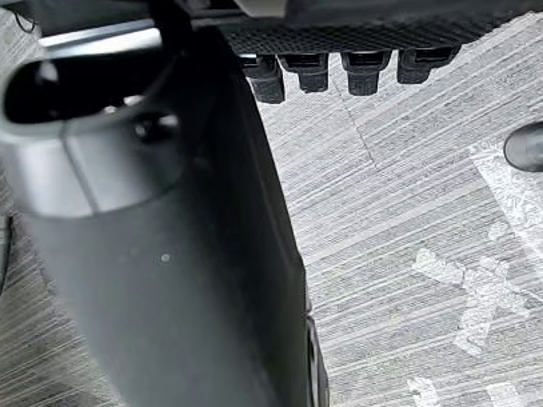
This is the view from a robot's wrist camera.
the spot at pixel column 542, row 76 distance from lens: 49.3cm
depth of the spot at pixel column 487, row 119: 54.1cm
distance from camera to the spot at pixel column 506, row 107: 52.4cm
